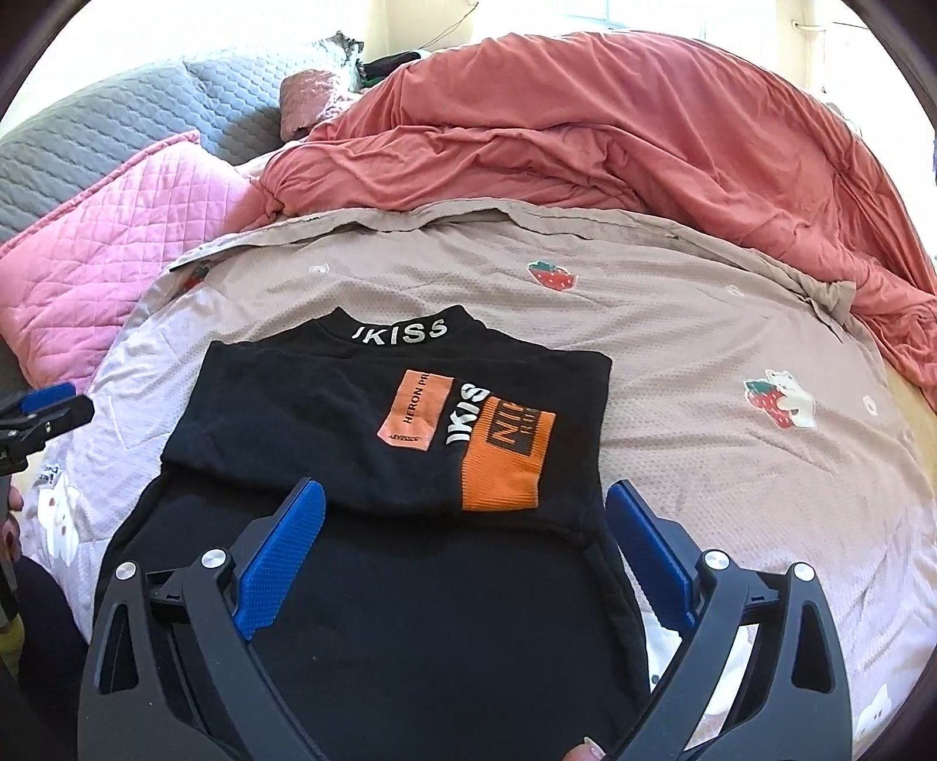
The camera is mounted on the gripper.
the orange cuff width	53mm.
the beige strawberry-print sheet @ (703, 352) compared to the orange cuff, nearer	The orange cuff.
distant one of the black shirt, the rumpled coral duvet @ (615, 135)	The rumpled coral duvet.
